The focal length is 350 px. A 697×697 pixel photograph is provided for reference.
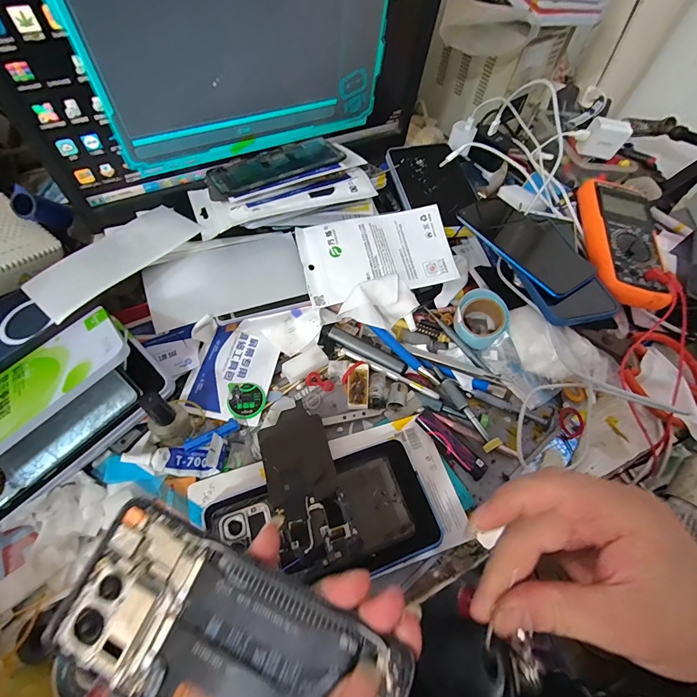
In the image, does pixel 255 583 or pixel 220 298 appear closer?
pixel 255 583

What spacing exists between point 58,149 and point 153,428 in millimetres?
280

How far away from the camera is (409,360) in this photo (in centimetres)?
38.4

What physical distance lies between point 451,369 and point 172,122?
397mm

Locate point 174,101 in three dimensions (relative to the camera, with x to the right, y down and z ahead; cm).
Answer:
(-17.7, -25.2, 35.8)

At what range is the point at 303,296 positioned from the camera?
39.8cm

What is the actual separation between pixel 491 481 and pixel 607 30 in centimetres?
85.3

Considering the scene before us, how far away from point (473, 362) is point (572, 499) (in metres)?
0.24

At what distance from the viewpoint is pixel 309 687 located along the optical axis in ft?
0.51

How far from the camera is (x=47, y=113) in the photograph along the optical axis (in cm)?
31.1

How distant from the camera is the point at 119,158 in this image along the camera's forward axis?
367 mm

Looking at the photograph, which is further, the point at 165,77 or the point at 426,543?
the point at 165,77

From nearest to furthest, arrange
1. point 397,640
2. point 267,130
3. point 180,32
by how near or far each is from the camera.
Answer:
1. point 397,640
2. point 180,32
3. point 267,130

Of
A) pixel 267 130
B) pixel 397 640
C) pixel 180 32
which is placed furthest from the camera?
pixel 267 130

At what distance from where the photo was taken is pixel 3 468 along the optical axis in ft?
0.94

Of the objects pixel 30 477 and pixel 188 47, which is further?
pixel 188 47

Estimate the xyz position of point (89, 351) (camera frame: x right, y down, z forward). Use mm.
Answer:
(-211, 3, 287)

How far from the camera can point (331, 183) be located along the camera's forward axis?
413 mm

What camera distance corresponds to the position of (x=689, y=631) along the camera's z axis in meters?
0.16

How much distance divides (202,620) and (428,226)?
0.42m

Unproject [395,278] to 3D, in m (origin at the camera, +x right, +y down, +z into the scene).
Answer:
(0.053, -0.080, 0.402)

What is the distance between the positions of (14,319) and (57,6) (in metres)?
0.27

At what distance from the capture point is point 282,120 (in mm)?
426
